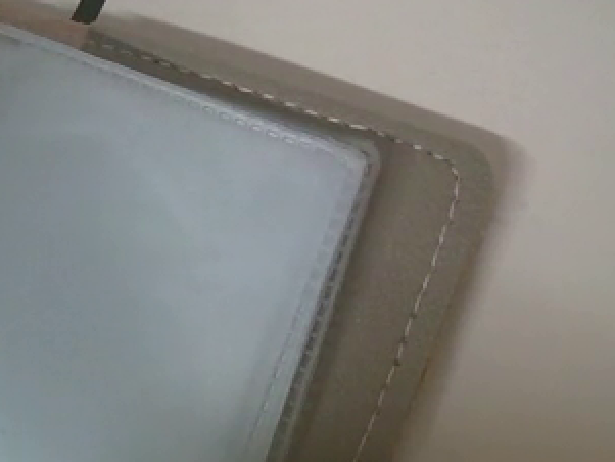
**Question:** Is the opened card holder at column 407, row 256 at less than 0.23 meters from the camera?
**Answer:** Yes

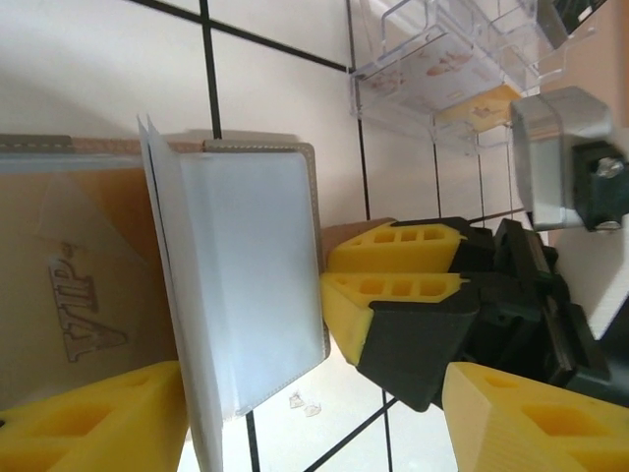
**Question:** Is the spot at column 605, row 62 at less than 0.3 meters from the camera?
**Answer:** No

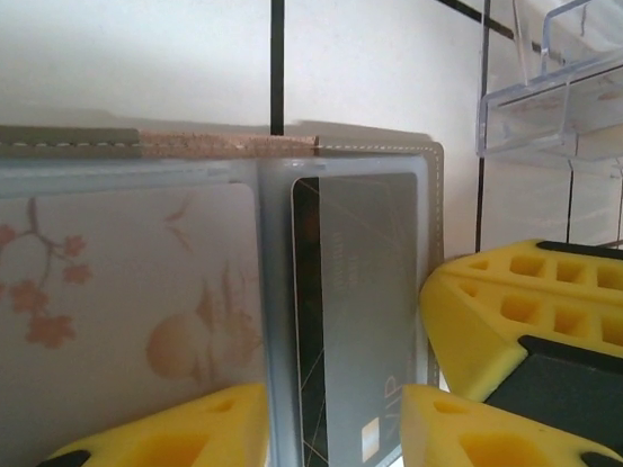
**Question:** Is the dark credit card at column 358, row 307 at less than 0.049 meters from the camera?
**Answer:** No

